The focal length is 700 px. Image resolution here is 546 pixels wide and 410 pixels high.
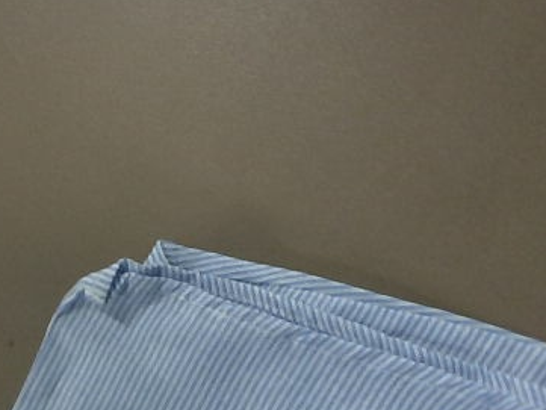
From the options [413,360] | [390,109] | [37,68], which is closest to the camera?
[413,360]

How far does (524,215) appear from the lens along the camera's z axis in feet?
0.786

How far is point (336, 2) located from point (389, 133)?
5.5 centimetres

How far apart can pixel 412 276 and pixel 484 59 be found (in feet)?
0.257

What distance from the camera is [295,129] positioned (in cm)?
26.3

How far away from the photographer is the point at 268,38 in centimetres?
27.0

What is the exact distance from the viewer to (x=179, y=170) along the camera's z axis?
272 millimetres

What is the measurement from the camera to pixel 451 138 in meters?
0.247

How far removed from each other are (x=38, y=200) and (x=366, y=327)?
0.145 metres

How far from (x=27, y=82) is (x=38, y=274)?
0.085 meters

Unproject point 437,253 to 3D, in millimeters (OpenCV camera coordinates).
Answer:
(55, 16, 245)

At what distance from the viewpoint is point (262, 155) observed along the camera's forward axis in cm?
26.5

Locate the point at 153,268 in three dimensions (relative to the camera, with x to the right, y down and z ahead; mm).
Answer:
(-44, 24, 258)

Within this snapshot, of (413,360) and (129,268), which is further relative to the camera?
(129,268)

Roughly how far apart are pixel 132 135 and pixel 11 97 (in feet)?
0.208

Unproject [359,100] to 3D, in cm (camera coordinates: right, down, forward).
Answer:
(3.1, -3.8, 25.7)

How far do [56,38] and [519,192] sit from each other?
0.196m

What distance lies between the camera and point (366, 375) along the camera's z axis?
229mm

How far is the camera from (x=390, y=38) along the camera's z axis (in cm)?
25.7

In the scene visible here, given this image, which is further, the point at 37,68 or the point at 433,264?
the point at 37,68

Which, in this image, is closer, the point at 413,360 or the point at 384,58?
the point at 413,360

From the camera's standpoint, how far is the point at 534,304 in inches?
9.29

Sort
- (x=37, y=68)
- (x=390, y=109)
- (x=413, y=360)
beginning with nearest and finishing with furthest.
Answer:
(x=413, y=360) → (x=390, y=109) → (x=37, y=68)
